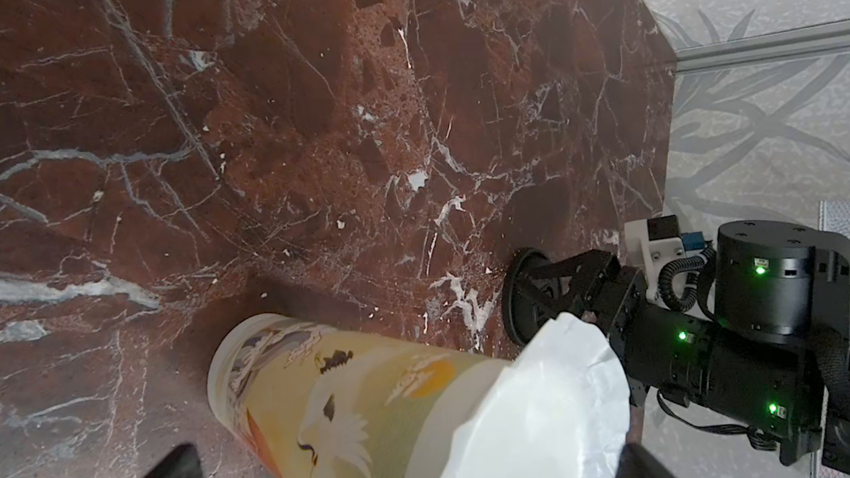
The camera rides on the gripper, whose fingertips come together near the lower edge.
[request] How far forward, along the gripper's axis, is the cup at 346,408 from the tips of the jaws, in centimeters?
[reply] ~6 centimeters
[request] The cup at 346,408, relative to the gripper: left side or right side?
[reply] left
